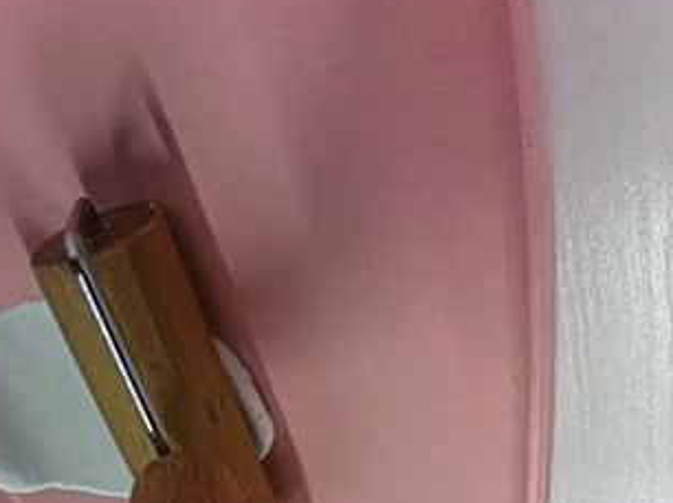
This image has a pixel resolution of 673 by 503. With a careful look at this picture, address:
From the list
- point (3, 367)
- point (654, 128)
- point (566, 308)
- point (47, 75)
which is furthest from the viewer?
point (3, 367)

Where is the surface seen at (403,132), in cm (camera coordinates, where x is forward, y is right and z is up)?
(12.8, 1.2, 2.0)

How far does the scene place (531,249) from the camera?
0.129 meters

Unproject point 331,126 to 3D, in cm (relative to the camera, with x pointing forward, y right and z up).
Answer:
(13.3, -0.1, 2.2)

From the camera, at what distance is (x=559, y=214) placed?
4.91 inches

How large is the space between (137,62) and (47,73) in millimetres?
26

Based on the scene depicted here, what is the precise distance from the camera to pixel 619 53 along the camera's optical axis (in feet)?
0.351

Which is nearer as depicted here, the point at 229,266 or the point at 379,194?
the point at 379,194

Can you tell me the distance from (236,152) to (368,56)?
0.115ft

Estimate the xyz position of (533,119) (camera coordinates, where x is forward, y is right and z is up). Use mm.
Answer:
(117, 31, 21)

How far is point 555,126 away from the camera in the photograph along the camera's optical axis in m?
0.117

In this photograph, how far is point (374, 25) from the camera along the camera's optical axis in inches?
4.71

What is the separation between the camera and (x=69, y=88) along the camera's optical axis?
0.503ft

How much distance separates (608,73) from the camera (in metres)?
0.109

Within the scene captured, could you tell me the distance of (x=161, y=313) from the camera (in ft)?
0.477

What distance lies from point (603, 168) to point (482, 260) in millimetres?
29

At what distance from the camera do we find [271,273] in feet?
0.516

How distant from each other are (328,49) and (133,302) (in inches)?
2.37

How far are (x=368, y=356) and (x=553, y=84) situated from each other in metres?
0.071

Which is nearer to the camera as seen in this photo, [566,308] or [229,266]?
[566,308]

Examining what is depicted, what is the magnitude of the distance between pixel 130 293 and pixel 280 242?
0.032m

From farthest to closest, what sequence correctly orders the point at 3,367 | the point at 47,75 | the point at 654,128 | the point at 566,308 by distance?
the point at 3,367 → the point at 47,75 → the point at 566,308 → the point at 654,128
